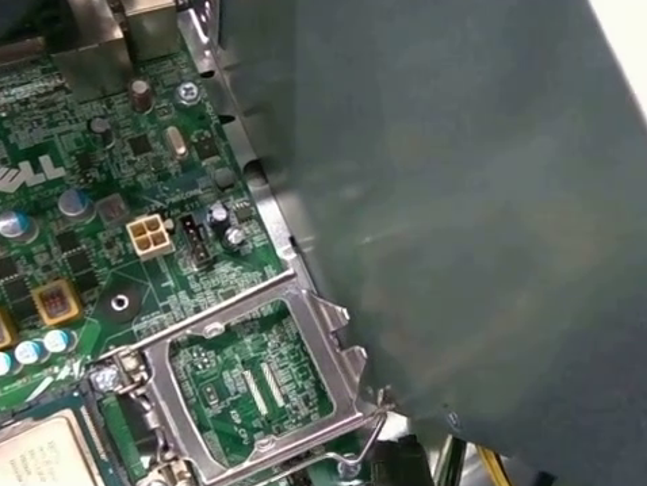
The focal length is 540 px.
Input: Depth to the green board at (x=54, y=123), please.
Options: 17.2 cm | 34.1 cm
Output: 17.2 cm
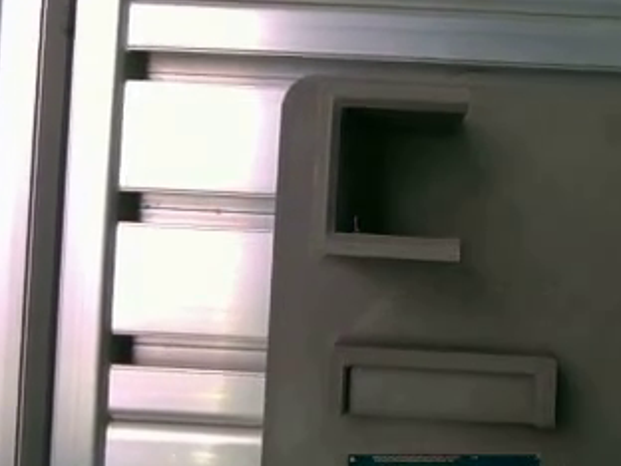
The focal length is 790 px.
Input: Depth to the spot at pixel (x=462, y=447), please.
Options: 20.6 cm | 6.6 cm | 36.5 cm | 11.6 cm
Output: 20.6 cm
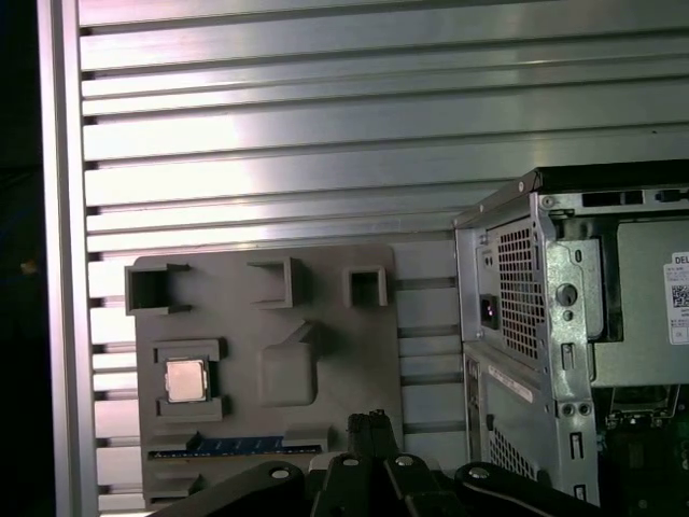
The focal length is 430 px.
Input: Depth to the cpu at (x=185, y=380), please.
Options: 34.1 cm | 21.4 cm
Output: 34.1 cm
